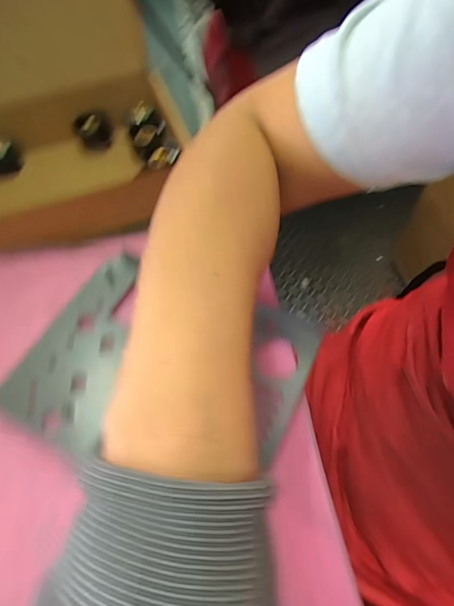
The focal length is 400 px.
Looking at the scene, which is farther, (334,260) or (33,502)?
(334,260)

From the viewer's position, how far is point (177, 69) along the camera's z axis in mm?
465

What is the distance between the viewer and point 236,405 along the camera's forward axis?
0.438 feet

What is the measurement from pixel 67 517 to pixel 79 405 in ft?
0.219

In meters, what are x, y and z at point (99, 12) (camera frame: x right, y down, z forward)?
(-0.128, -0.290, 0.394)

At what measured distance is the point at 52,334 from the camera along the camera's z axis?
29.5 cm

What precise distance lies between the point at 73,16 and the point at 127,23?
0.063 metres

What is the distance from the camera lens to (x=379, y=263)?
4.372 ft

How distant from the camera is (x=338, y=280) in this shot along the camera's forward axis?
1.267 meters

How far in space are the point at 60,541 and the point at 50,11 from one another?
1.610ft

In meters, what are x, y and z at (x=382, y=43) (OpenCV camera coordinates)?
(0.076, -0.127, 0.193)

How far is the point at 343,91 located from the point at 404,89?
0.097ft

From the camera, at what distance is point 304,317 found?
1.222m

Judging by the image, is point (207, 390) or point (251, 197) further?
point (251, 197)

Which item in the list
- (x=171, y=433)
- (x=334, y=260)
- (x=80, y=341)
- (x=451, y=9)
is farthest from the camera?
(x=334, y=260)

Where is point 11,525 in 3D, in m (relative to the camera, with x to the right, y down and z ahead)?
(-0.129, 0.133, 0.236)

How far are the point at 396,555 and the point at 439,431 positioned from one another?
0.376 feet

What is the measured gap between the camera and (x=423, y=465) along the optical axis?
0.306 m

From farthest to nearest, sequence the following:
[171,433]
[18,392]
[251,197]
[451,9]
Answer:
[18,392], [251,197], [451,9], [171,433]

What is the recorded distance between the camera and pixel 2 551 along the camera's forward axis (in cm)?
22.8

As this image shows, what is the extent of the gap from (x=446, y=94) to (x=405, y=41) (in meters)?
0.031

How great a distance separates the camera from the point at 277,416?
260 millimetres

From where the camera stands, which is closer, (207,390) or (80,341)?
(207,390)
